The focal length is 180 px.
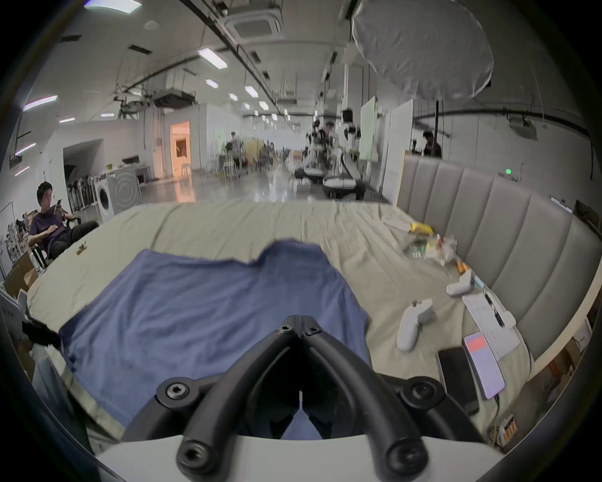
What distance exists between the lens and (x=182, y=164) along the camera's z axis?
17.972ft

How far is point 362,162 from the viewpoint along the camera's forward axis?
3.665 meters

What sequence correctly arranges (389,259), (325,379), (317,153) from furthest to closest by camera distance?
(317,153)
(389,259)
(325,379)

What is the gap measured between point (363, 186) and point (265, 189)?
79.40 inches

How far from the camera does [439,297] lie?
35.4 cm

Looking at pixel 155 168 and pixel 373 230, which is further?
pixel 155 168

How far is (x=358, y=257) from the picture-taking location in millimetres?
509

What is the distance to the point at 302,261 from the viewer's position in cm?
46.7

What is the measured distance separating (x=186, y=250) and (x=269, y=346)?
0.559 metres

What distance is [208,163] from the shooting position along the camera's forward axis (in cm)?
585.0

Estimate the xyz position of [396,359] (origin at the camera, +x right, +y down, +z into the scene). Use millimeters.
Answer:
(165, 204, 236)

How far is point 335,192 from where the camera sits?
107.21 inches

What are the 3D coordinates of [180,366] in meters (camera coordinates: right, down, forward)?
(-0.196, 0.203, 0.197)

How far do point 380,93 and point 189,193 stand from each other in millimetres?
6754

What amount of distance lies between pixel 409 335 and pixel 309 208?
0.738 metres

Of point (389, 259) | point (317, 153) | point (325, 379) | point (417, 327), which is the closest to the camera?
point (325, 379)

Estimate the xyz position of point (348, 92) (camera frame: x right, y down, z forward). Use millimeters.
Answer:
(1515, -4822, 4302)

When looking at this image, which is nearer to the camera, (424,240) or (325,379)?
(325,379)

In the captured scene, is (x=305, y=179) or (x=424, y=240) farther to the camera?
(x=305, y=179)

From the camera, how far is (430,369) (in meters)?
0.203

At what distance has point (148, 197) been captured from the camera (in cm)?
339.5

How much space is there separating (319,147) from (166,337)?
154.45 inches

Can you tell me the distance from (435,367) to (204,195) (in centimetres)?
398.8
